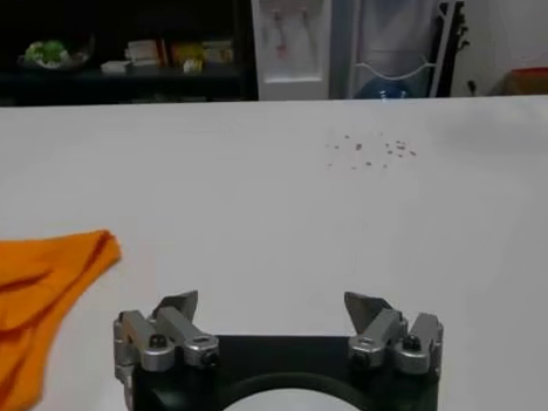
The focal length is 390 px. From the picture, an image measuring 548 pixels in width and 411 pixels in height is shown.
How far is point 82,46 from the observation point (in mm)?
1928

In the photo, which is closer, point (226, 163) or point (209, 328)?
point (209, 328)

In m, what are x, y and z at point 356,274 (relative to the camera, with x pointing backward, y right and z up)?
(-0.358, 0.075, -0.063)

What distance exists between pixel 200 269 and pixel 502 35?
6.232 feet

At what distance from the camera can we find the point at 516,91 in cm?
177.0

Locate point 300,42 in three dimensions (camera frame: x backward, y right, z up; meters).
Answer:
(-1.523, 0.100, 0.633)

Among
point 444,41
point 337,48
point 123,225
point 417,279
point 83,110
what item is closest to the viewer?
point 417,279

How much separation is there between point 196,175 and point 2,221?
239 millimetres

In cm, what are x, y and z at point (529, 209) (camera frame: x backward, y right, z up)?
(-41.4, 26.5, -0.4)

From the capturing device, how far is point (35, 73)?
1857mm

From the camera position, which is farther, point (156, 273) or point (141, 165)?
point (141, 165)

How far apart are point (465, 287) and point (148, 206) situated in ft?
1.12

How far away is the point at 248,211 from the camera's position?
1.438ft

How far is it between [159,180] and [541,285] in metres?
0.42

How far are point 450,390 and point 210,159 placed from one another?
1.251 feet

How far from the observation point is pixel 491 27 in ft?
5.64

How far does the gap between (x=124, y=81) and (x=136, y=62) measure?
5.61 inches

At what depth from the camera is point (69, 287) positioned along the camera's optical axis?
1.178ft

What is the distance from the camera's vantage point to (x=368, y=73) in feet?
5.72

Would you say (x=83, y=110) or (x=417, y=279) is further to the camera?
(x=83, y=110)

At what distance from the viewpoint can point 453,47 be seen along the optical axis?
1686 millimetres

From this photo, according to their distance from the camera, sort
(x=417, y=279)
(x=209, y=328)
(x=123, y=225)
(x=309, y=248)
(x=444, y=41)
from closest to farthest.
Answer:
(x=209, y=328) → (x=417, y=279) → (x=309, y=248) → (x=123, y=225) → (x=444, y=41)

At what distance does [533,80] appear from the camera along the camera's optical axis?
1772 millimetres
